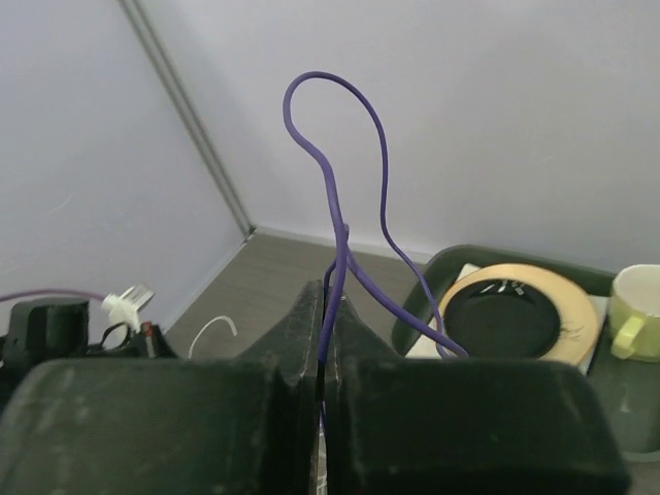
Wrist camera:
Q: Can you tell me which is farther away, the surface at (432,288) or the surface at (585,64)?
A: the surface at (432,288)
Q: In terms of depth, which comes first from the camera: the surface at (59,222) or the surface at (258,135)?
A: the surface at (59,222)
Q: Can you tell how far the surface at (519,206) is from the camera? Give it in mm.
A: 617 millimetres
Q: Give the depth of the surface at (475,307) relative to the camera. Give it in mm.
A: 584 millimetres
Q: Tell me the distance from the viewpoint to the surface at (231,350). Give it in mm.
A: 729 millimetres
